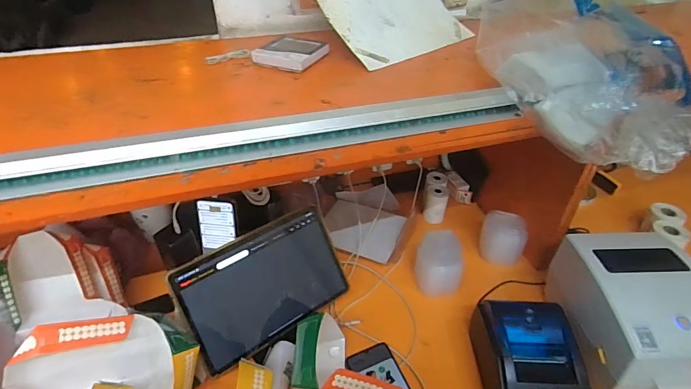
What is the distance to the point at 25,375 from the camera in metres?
0.506

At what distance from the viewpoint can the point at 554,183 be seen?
2.380 feet

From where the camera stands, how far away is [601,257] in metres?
0.589

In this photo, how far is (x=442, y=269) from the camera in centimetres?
72.2

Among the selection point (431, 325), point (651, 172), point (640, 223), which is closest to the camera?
point (651, 172)

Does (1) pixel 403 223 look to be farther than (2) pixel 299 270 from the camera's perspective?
Yes

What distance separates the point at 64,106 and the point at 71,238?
0.232 meters

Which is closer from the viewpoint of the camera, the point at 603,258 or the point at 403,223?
the point at 603,258

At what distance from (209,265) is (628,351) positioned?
0.588m

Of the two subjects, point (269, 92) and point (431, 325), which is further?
point (431, 325)

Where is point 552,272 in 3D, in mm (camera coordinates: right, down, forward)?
(365, 135, 689)

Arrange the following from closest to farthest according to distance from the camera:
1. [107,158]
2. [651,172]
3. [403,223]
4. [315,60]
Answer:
[107,158]
[651,172]
[315,60]
[403,223]

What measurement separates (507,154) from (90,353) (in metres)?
0.821

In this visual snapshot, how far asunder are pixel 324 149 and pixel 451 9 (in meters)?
0.572

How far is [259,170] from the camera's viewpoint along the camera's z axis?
0.421m

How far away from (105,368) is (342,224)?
58.9cm

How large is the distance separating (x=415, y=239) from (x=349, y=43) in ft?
1.499

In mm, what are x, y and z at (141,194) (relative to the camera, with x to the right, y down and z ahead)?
(-202, -1, 391)

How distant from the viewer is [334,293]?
678 mm

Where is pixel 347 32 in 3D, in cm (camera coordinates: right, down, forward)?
(0.4, -27.3, 64.3)

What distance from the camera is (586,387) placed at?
1.756ft

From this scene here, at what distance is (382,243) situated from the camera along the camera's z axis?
31.95 inches

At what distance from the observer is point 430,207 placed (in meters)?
0.903
